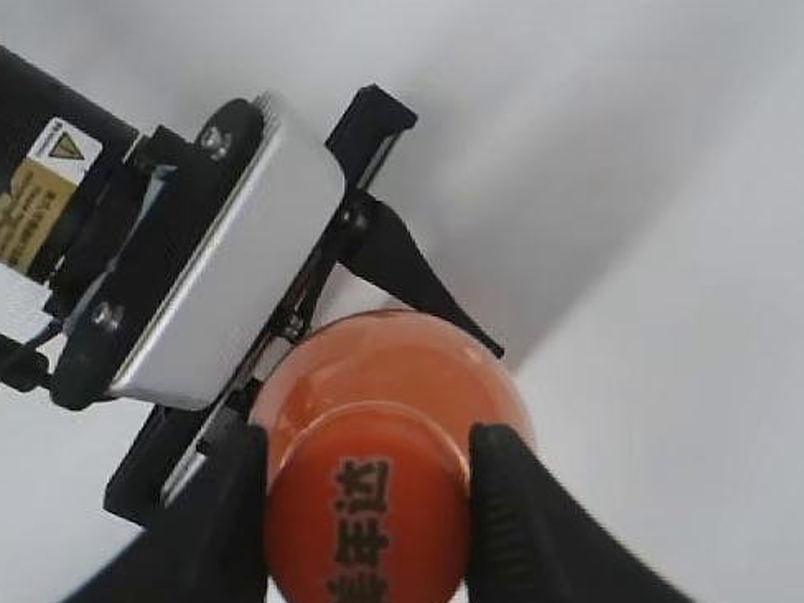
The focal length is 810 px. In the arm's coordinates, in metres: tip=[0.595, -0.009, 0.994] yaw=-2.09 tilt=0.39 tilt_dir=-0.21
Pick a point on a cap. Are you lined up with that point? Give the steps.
Cap: at (363, 532)
Spot straight below the gripper: (371, 490)
Offset right in the image ≈ 0.000 m
Offset up in the image ≈ -0.002 m
Image right, in the arm's axes = (cos(yaw), sin(yaw)) = (cos(-2.09), sin(-2.09)) = (-0.496, -0.868)
Image up, in the arm's axes = (-sin(yaw), cos(yaw)) = (0.868, -0.496)
Move = offset right × image right + offset up × image up = 0.000 × (-0.496, -0.868) + (-0.002) × (0.868, -0.496) = (-0.002, 0.001) m
Target = tip + move = (0.595, -0.009) + (-0.002, 0.001) = (0.593, -0.008) m
Length of the move = √((-0.002)² + 0.001²) = 0.002 m
Lined up (within 0.02 m)? 0.002 < 0.02, so yes
